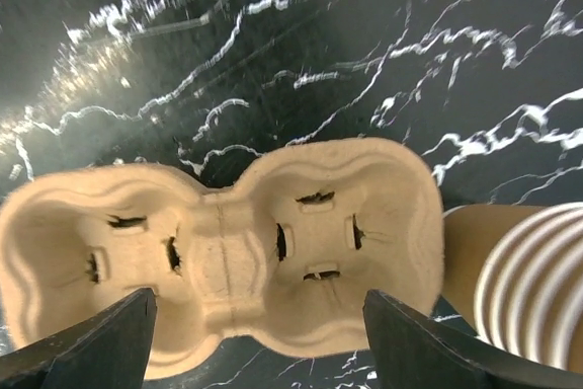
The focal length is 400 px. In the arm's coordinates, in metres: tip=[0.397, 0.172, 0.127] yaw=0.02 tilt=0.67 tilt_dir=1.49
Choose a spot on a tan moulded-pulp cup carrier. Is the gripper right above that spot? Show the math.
Tan moulded-pulp cup carrier: at (273, 258)
Spot straight below the gripper: (253, 269)
Gap right in the image ~ 0.012 m
Gap up in the image ~ 0.000 m
Image right, in the arm's axes = (cos(yaw), sin(yaw)) = (cos(0.02), sin(0.02)) = (1.000, 0.020)
Image up, in the arm's axes = (-sin(yaw), cos(yaw)) = (-0.020, 1.000)
Move = gap right * image right + gap up * image up = 0.012 * (1.000, 0.020) + 0.000 * (-0.020, 1.000) = (0.012, 0.000) m
Target = tip + move = (0.397, 0.172) + (0.012, 0.000) = (0.409, 0.172) m
Length of the move = sqrt(0.012**2 + 0.000**2) = 0.012 m
Lined up (within 0.02 m)? 0.012 < 0.02, so yes
